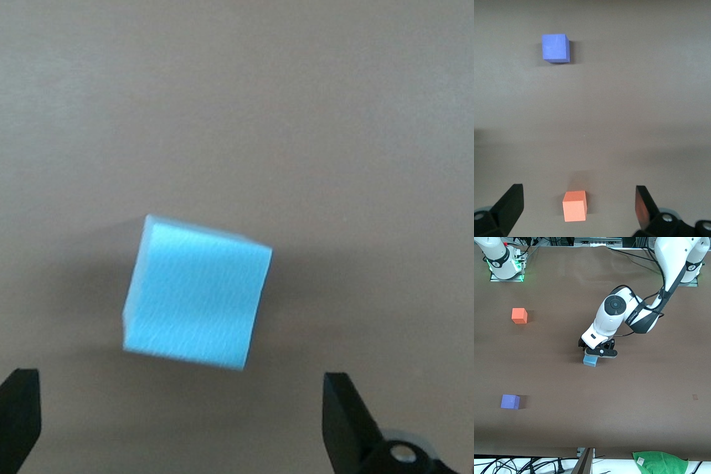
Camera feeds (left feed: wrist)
Question: What forward advance puts the fingertips level with the blue block at 195,293?
Options: 5.6 inches | 2.0 inches | 9.4 inches | 3.3 inches
Answer: 2.0 inches

Question: Please give the horizontal and the vertical move that line up the jaws with the blue block at 195,293.
Answer: 0.1 inches to the right / 0.6 inches up

